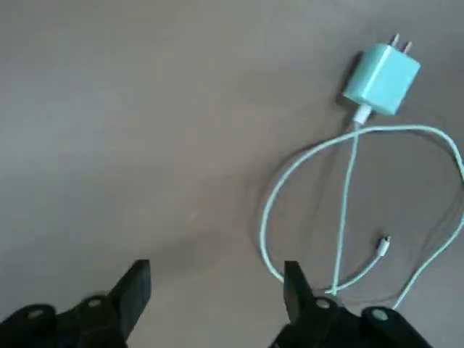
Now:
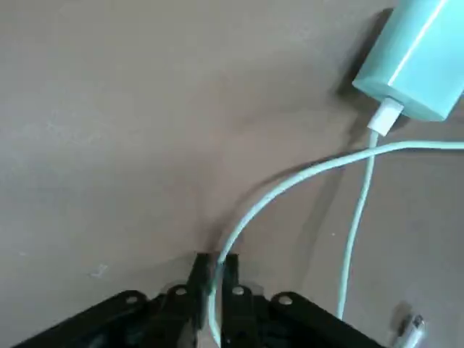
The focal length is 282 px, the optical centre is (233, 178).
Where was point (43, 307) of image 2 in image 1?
[153, 242]
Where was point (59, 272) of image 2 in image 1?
[165, 219]
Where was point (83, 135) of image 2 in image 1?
[184, 131]
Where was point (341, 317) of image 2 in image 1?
[340, 239]
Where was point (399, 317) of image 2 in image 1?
[375, 238]
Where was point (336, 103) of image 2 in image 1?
[333, 105]
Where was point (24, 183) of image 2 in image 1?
[146, 162]
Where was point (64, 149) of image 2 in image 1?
[171, 140]
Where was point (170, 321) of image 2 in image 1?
on the gripper
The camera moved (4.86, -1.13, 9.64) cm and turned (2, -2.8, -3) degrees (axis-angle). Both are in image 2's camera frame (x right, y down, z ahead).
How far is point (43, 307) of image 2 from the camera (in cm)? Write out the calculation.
Match in image 1: (153, 242)
Lens distortion: small
Without the rotation = (153, 242) rotated by (-2, 2.8, 3) degrees = (164, 248)
Disparity in x = 164 - 43 = 121 px
Pixels from centre = 164 - 233 = -69 px
Depth = (focal length * move right - pixels from centre * move ahead) / disparity = (282 * 4.86 - (-69) * 9.64) / 121 = (1370.52 - (-665.16)) / 121 = 2035.68 / 121 = 16.8 cm
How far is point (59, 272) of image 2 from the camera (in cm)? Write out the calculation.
Match in image 1: (165, 219)
Lens distortion: small
Without the rotation = (165, 219) rotated by (-2, 2.8, 3) degrees = (177, 225)
Disparity in x = 177 - 59 = 118 px
Pixels from centre = 177 - 233 = -56 px
Depth = (focal length * move right - pixels from centre * move ahead) / disparity = (282 * 4.86 - (-56) * 9.64) / 118 = (1370.52 - (-539.84)) / 118 = 1910.36 / 118 = 16.2 cm
